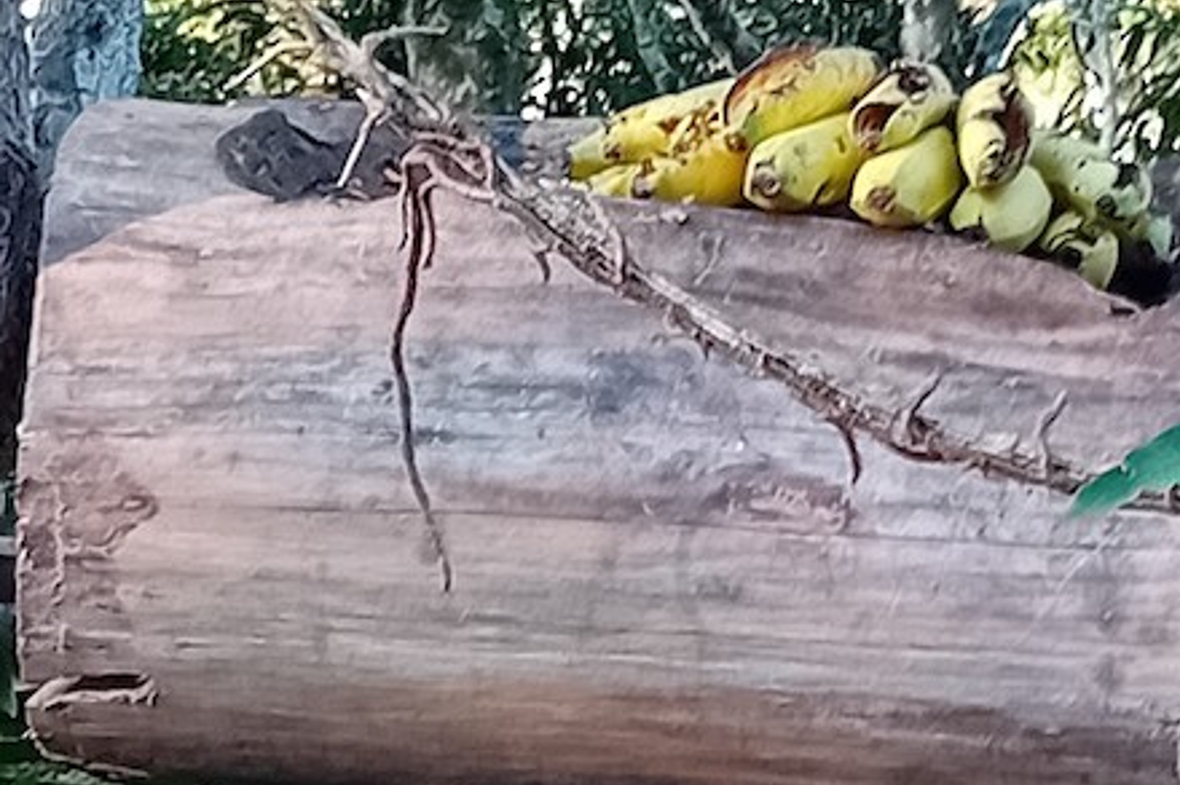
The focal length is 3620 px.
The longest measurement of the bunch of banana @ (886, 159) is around 0.4 m.
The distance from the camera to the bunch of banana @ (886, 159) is 2.2 m.
